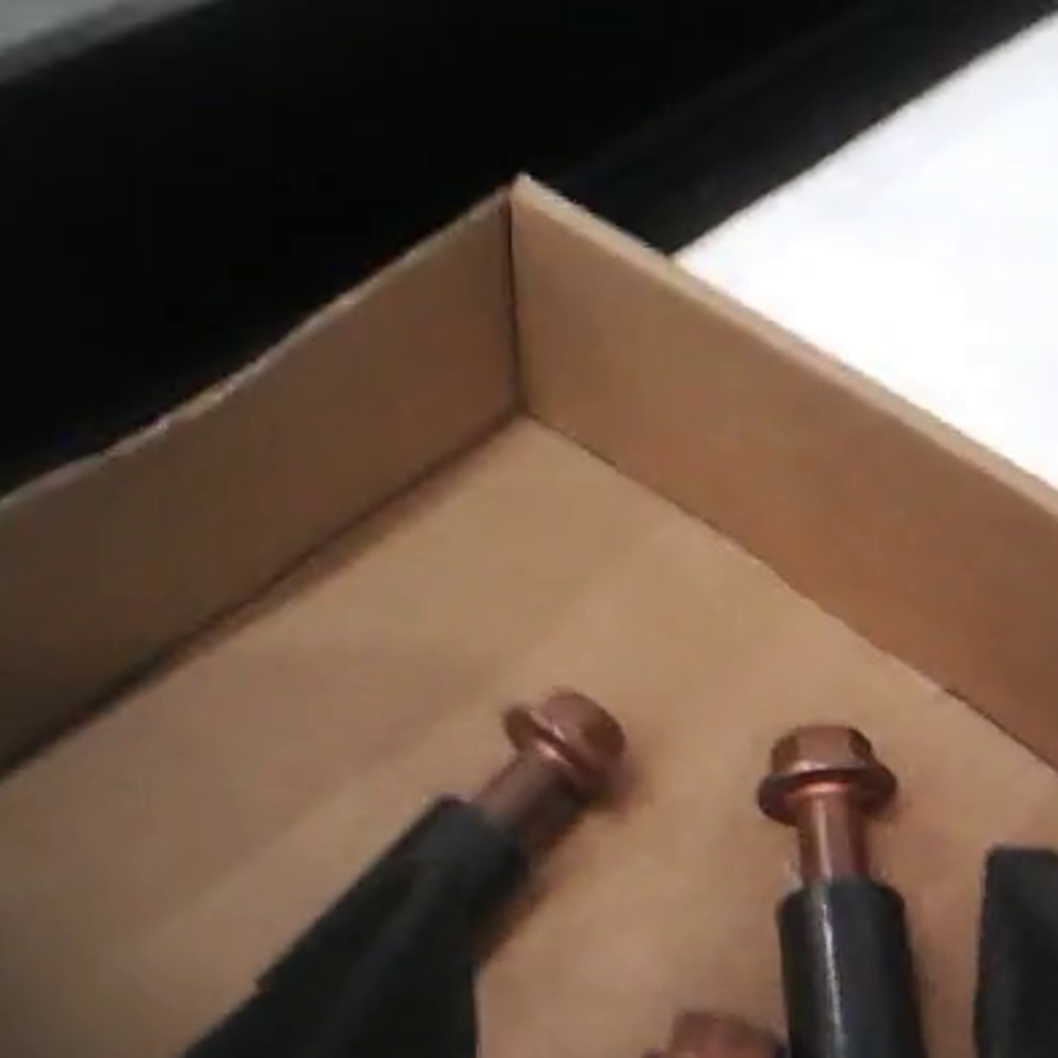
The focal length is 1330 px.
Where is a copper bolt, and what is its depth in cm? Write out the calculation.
Position in the image: (569, 741)
Opposite edges: (499, 820), (595, 704)
Size in the image = √((595 − 499)² + (820 − 704)²) = 151 px
Real size ≈ 2.3 cm
Depth = focal length × real size / size in the image = 1330 × 2.3 / 151 = 20.3 cm
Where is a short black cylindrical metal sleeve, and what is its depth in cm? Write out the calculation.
Position in the image: (854, 1024)
Opposite edges: (791, 1026), (919, 1013)
Size in the image = √((919 − 791)² + (1026 − 1013)²) = 129 px
Real size ≈ 1.6 cm
Depth = focal length × real size / size in the image = 1330 × 1.6 / 129 = 16.5 cm
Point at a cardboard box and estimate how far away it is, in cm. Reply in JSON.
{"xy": [154, 698], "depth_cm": 20.5}
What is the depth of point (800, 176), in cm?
29.9
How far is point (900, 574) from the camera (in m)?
0.204
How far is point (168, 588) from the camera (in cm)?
19.8
